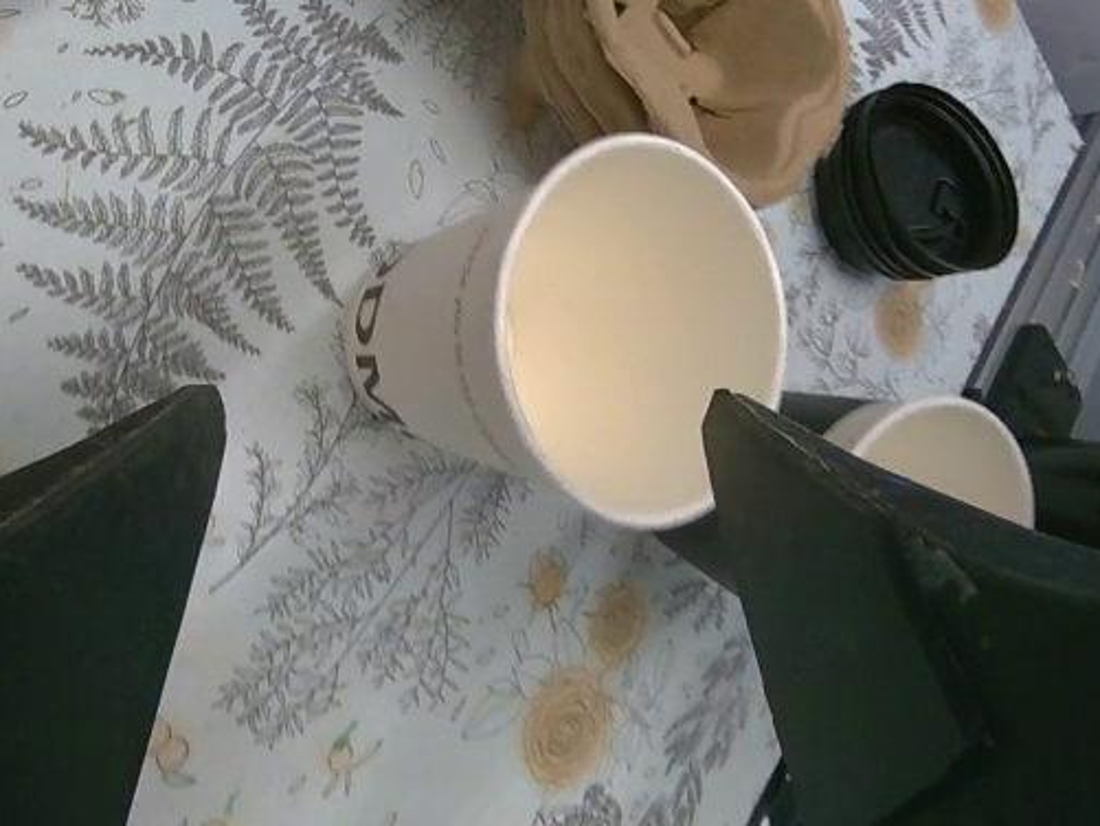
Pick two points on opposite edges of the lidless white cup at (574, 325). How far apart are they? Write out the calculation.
Physical size: about 8.3 cm
Edges: (512, 470), (657, 136)
Apparent size = sqrt((657 - 512)^2 + (470 - 136)^2) = 364 px
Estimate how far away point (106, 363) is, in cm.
23.6
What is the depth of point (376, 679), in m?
0.27
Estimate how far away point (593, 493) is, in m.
0.19
